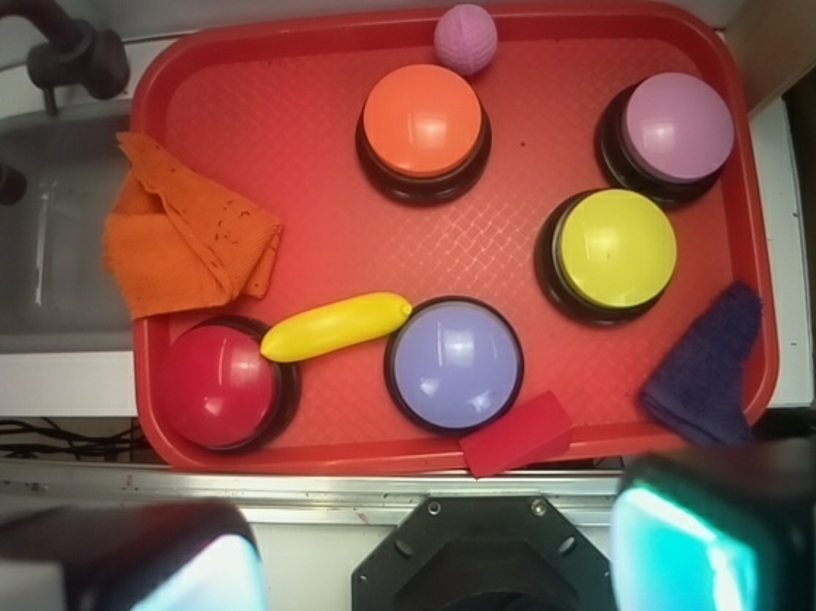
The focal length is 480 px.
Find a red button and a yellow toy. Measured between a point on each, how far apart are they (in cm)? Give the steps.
Red button: pixel (216, 382), depth ≈ 27.6 cm
Yellow toy: pixel (337, 328), depth ≈ 28.6 cm
Gap across the image ≈ 7.6 cm
Depth gap = 28.6 - 27.6 = 1.0 cm
Straight-line distance = sqrt(gap across the image^2 + depth gap^2) = sqrt(7.6^2 + 1.0^2) = 7.7 cm
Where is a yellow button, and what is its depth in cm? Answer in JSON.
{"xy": [613, 248], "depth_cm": 28.3}
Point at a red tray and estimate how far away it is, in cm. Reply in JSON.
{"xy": [294, 131], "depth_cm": 31.7}
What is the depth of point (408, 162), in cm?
28.6
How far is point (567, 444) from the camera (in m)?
0.294
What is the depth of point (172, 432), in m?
0.296
